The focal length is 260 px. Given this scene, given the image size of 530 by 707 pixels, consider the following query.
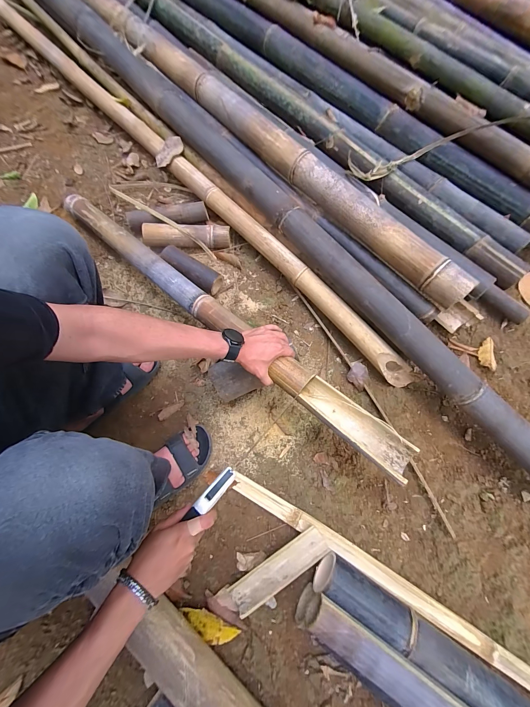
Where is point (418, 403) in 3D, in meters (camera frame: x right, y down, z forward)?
(0.398, 0.129, 0.676)

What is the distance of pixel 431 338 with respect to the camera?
58.5 cm

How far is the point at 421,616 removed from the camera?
1.729 ft

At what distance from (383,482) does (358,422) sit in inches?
8.51

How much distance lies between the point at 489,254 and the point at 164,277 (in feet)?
2.92

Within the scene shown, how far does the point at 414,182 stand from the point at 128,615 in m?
1.17

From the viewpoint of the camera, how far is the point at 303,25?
88.3 cm

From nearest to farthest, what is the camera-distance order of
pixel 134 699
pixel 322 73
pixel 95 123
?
pixel 134 699, pixel 322 73, pixel 95 123

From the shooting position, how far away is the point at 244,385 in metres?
0.61

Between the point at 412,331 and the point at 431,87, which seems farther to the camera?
the point at 431,87

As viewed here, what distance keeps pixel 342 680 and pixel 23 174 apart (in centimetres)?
162.0

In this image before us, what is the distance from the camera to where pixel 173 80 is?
0.98 m

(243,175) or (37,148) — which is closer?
(243,175)

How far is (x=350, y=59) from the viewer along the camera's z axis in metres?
0.87

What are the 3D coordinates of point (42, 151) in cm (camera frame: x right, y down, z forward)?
(-77.9, -70.5, 91.3)

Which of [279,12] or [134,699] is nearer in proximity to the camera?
[134,699]

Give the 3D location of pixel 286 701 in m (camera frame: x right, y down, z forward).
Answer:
(0.044, 0.695, 0.522)

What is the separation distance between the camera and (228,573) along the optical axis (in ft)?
1.91

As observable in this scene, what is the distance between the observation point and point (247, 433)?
66.0cm

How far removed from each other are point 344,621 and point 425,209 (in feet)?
3.38

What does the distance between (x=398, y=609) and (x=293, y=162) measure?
111.7 centimetres

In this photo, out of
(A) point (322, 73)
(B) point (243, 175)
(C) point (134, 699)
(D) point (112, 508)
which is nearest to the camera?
(D) point (112, 508)

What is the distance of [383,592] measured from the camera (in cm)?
52.3
